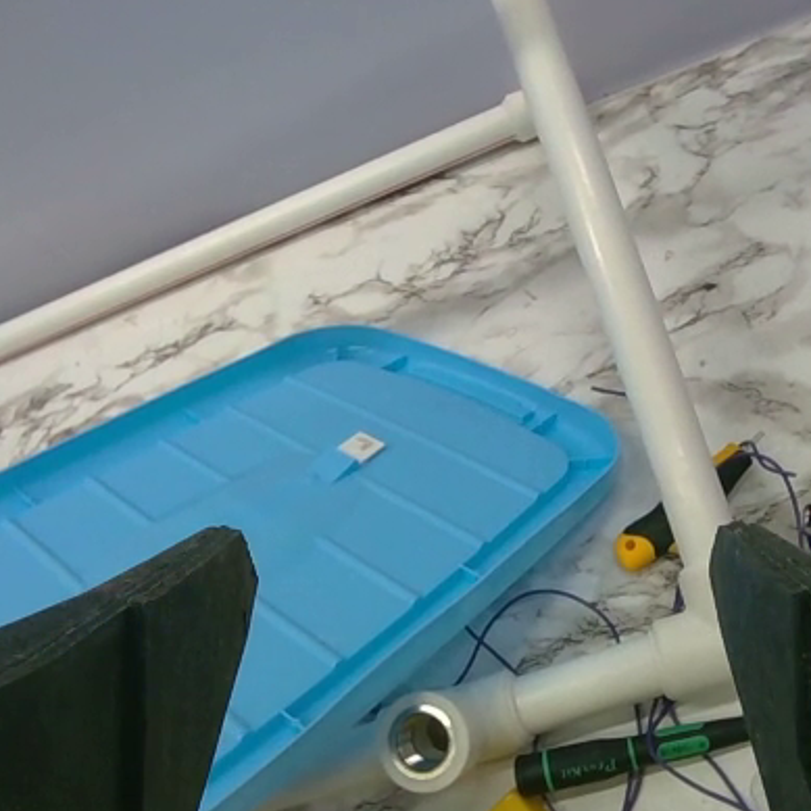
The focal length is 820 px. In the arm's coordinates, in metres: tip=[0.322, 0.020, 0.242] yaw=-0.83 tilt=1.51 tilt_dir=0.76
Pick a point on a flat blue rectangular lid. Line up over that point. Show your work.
Flat blue rectangular lid: at (259, 520)
Going straight down, the gripper lands at: (693, 807)
Offset right in the picture ≈ -0.169 m
Offset up in the picture ≈ 0.121 m
Picture right, in the arm's axes = (cos(yaw), sin(yaw)) = (cos(-0.83), sin(-0.83)) = (0.675, -0.738)
Picture up, in the arm's axes = (-sin(yaw), cos(yaw)) = (0.738, 0.675)
Move = offset right × picture right + offset up × picture up = -0.169 × (0.675, -0.738) + 0.121 × (0.738, 0.675) = (-0.025, 0.206) m
Goal = tip + move = (0.322, 0.020) + (-0.025, 0.206) = (0.297, 0.226) m
Distance to move = √((-0.025)² + 0.206²) = 0.208 m
Already lined up (within 0.02 m)? 0.208 ≥ 0.02, so no
